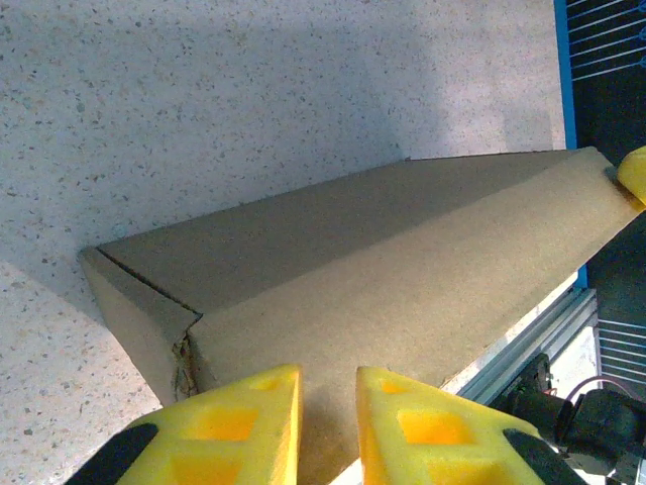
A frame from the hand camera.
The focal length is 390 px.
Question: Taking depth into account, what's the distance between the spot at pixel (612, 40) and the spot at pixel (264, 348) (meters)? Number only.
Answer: 0.732

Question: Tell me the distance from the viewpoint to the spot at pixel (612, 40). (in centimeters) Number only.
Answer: 58.1

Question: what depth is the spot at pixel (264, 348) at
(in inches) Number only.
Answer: 4.1

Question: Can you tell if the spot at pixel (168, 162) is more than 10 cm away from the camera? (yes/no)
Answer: Yes

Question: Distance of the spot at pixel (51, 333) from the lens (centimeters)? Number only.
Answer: 21.3

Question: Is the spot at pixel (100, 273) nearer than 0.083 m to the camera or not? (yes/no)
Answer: No

